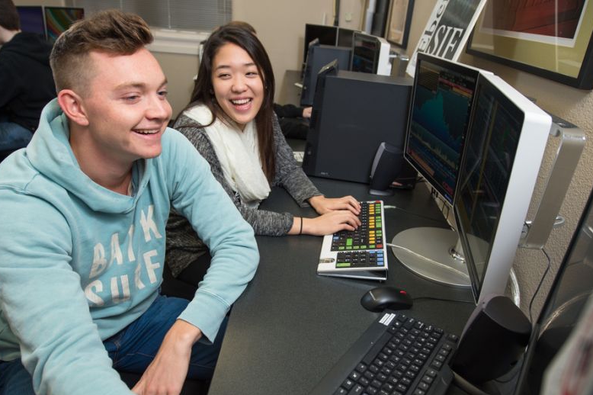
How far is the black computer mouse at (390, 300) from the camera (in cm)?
89.8
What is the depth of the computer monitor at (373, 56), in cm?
226.6
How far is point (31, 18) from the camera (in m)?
3.664
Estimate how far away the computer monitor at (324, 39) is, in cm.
358.3
